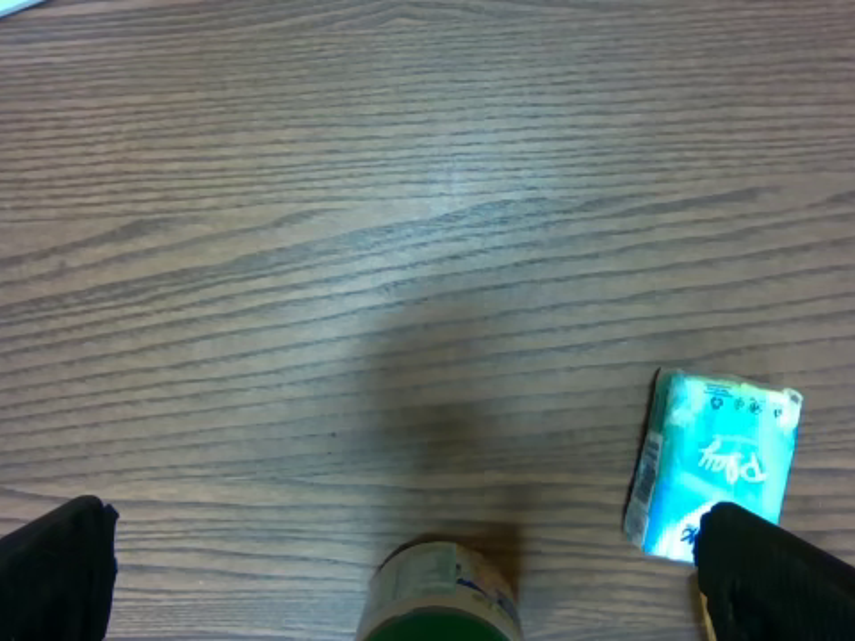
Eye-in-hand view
Query: From the gripper's fingertips, what is the position of the teal packet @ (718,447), in inches? Axes: x right, y down, z forward.
Result: (4.5, 0.6, 5.0)
Query: What would the camera-frame (x right, y down, z forward) coordinates of the green-lidded jar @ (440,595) be, in inches, if you shifted the origin to the gripper's fingertips?
Result: (0.3, 2.4, 4.1)
